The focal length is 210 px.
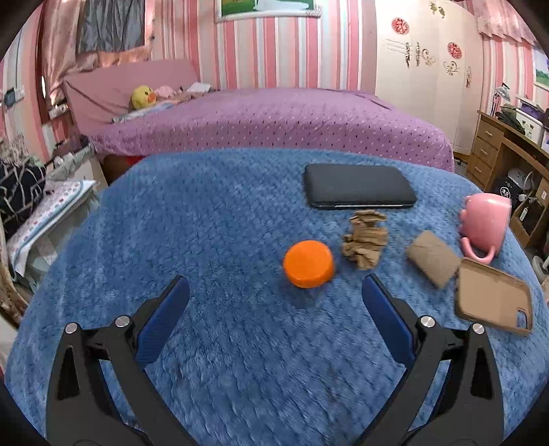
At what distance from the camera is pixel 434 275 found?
0.145 metres

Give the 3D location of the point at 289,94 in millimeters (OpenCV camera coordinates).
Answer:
(104, -853, 1286)

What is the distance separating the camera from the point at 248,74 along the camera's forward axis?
2276 millimetres

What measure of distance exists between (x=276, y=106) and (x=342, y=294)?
97.5 centimetres

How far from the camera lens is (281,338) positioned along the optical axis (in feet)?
0.436

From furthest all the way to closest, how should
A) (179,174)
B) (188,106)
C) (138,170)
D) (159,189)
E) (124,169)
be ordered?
(188,106) → (124,169) → (138,170) → (179,174) → (159,189)

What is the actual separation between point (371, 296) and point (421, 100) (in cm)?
254.8

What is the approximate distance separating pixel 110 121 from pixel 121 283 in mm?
1657

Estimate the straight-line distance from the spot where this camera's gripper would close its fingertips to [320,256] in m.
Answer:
0.046

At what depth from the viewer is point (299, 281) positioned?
0.505 ft

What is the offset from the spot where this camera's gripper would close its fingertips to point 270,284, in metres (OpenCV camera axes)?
(-0.003, 0.019, 0.039)

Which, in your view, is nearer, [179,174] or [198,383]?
[198,383]

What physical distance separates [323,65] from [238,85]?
44.41 inches

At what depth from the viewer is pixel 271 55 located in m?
2.084

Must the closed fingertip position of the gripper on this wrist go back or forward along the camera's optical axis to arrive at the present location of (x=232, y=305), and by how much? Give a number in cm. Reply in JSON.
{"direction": "forward", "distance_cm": 2.3}

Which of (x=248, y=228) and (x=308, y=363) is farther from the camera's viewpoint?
(x=248, y=228)

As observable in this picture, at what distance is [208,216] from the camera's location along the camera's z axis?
234 mm

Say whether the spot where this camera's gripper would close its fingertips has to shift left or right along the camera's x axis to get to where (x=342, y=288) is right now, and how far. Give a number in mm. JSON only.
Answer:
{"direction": "right", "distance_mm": 57}

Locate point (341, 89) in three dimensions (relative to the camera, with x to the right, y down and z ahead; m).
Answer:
(0.857, -1.649, 2.245)

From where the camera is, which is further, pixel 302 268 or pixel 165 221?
pixel 165 221

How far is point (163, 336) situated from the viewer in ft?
0.237

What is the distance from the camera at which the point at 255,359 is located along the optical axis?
12.0 centimetres

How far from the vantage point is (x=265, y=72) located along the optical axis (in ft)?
7.338

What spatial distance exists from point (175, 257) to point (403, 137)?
0.935 meters

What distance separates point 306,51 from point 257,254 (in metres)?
2.788

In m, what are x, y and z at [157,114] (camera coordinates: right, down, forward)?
(-0.736, -0.654, 1.075)

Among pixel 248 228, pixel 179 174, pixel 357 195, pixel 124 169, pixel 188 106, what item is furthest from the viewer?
pixel 188 106
